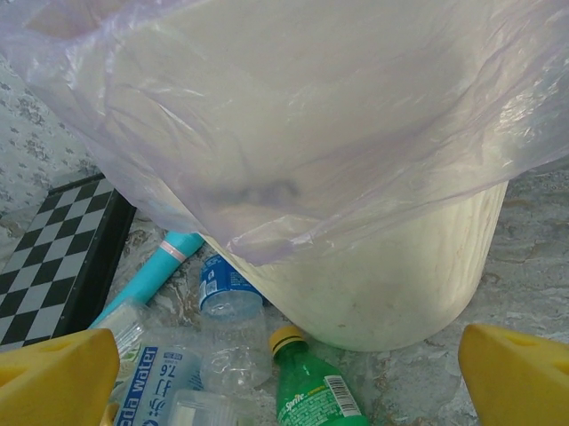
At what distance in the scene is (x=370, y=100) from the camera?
0.103 m

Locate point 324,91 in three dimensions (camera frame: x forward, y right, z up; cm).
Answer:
(10.0, 1.1, 3.5)

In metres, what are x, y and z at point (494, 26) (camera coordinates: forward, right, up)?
(0.092, 0.056, 0.050)

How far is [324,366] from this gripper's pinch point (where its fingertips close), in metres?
0.195

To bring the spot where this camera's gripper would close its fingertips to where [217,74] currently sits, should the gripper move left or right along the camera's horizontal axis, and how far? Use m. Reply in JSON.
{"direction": "left", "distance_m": 0.020}

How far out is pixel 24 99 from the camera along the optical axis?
21.36 inches

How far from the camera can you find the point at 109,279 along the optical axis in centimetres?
47.5

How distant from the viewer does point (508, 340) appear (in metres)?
0.080

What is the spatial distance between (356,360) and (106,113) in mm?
283

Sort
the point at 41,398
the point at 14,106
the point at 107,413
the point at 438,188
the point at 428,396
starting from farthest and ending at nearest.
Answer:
1. the point at 14,106
2. the point at 107,413
3. the point at 428,396
4. the point at 438,188
5. the point at 41,398

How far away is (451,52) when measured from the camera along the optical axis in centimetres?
9.5

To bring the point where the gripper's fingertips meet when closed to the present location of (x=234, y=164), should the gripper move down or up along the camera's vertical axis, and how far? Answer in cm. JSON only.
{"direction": "up", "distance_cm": 5.2}

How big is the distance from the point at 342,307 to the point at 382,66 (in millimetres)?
165

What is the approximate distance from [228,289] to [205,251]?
0.452 ft

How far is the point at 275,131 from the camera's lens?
0.109m

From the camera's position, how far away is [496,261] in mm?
317

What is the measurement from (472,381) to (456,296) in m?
0.184

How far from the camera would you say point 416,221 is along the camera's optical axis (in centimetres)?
16.0

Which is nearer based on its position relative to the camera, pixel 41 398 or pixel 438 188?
pixel 41 398

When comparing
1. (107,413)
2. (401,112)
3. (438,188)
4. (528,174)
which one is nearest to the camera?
(401,112)

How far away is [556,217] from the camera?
323 mm

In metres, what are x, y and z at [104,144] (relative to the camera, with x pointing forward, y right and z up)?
(0.121, -0.063, 0.024)

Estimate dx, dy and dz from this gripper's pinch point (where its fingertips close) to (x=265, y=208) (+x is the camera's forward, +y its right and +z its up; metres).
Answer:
(0.040, -0.009, 0.037)

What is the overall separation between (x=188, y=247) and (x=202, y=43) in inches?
14.51

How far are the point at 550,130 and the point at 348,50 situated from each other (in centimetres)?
7.5

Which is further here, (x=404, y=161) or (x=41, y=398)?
(x=404, y=161)

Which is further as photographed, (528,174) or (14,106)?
(14,106)
